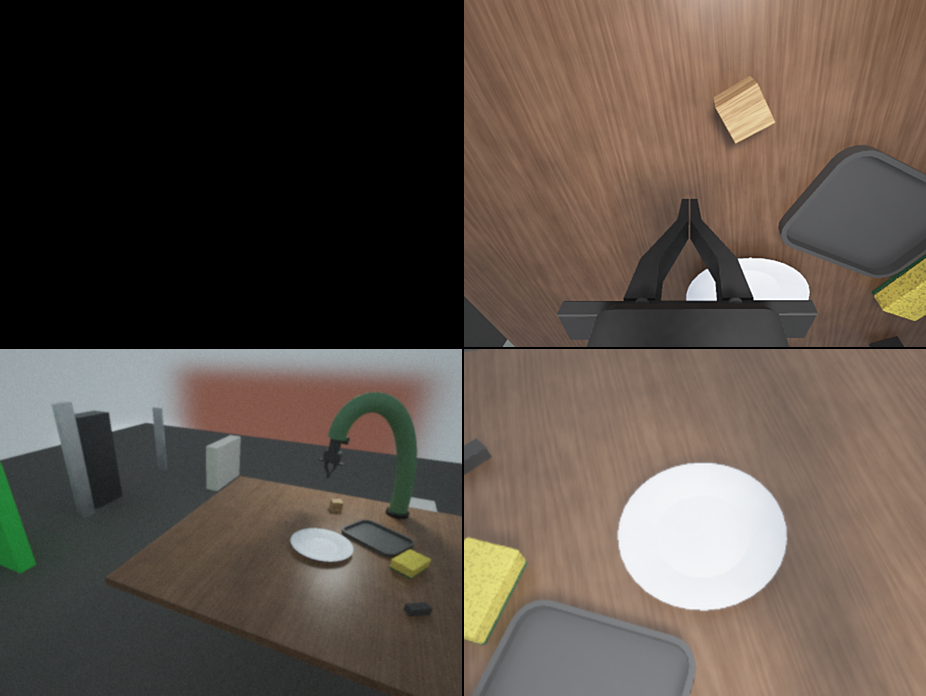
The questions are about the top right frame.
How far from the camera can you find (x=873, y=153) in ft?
0.905

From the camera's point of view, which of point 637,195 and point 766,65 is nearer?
point 766,65

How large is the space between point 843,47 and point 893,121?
108mm

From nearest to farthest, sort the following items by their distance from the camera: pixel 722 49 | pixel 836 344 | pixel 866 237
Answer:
pixel 722 49
pixel 866 237
pixel 836 344

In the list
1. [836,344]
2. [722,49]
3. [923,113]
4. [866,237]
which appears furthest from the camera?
[836,344]

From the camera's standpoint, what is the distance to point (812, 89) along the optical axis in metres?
0.258

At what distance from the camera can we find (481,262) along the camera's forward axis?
418mm

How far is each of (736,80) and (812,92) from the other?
8.3cm

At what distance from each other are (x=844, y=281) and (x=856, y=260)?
57 mm

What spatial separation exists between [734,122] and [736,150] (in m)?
0.067

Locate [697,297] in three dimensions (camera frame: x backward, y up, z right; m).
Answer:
(-0.431, -0.222, 0.006)

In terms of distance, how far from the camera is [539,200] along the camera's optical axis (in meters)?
0.344

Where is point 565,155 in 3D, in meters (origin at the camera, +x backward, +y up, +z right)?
(-0.307, 0.022, -0.166)

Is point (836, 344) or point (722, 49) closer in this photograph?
point (722, 49)

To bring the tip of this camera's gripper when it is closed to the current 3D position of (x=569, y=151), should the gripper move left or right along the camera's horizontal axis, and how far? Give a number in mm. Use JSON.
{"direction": "left", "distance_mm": 154}

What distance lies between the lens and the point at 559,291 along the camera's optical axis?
0.455 metres

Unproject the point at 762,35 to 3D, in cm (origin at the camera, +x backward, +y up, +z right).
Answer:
(-23.4, 13.3, 6.5)

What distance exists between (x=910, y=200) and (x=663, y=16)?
0.379 metres

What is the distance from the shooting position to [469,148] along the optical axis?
30.5 centimetres

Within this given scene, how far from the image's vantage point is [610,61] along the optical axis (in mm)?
249

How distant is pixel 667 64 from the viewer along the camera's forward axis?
0.249m

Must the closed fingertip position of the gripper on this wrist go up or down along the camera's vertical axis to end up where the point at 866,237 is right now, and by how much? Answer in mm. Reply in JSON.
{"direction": "down", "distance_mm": 72}

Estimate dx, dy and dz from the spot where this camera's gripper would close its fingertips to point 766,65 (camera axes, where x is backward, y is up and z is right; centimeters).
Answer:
(-8.9, 13.3, 7.6)

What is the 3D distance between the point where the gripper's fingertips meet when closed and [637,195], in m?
0.193

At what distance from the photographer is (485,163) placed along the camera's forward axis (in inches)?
12.45

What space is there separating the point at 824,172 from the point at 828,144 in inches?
1.42
